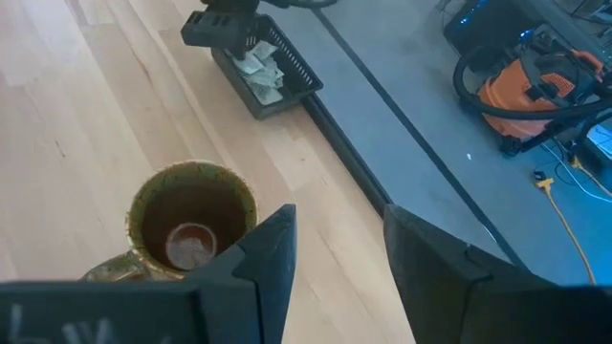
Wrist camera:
Tool tip moves 20 cm along its heading. Still short of the bin at (268,67) afterwards? Write 1 for yes and 0 for no.
Answer: 1
For the fingers to point straight at the bin at (268,67), how much horizontal and vertical travel is needed? Give it in centimeters. Digits only. Positive means right and up.
Answer: (-6.4, 3.6)
The mug at (190,216) within 39 cm of the fingers' ends? Write 1 for yes and 0 for no.
Answer: 1
